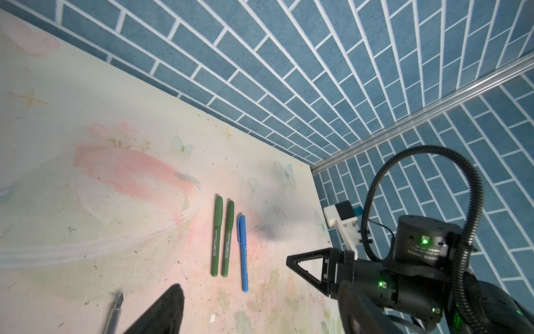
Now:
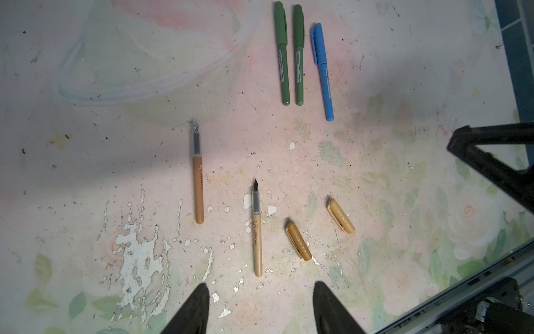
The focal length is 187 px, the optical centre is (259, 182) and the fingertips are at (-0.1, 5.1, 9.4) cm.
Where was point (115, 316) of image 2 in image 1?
out of view
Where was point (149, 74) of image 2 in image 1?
[83, 236]
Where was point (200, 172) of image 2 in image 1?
out of view
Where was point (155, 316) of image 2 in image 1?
out of view
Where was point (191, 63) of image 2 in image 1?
[136, 229]
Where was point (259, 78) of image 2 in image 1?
[195, 250]
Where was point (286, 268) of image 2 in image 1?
out of view
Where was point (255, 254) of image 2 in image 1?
out of view
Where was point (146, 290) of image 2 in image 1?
out of view
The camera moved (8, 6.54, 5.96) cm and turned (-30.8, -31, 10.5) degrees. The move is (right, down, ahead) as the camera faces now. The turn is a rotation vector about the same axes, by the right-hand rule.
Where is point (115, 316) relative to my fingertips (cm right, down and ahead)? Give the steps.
Match in image 1: out of view, so can't triangulate
Depth by eye ~ 22.3 cm
Right of the camera ~ -17.3 cm
Down from the camera ~ 14.8 cm
Offset = (right, down, depth) - fingertips = (-17.3, 14.8, 22.3) - (-0.1, 5.1, 9.4) = (-17.2, 9.7, 12.9) cm
Between the fingers? no
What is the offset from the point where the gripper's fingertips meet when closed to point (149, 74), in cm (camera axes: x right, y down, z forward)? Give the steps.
Match in image 1: (83, 236)
Lens distortion: small
Corrected for the turn = (83, 236) rotated by (30.8, 31, -10.5) degrees = (222, 146)
Shift in x = 222 - 149 = 73 px
Pixels from centre = 222 - 259 = -37 px
Depth = (focal length * move right - pixels from centre * move ahead) / shift = (187 * 8 - (-37) * 5.96) / 73 = (1496 - (-220.52)) / 73 = 1716.52 / 73 = 23.5 cm
Right of the camera ~ -13.8 cm
Down from the camera ~ -12.6 cm
Offset = (right, down, depth) - fingertips = (-13.8, -12.6, 23.5) - (-0.1, 5.1, 9.4) = (-13.7, -17.7, 14.1) cm
Between the fingers? no
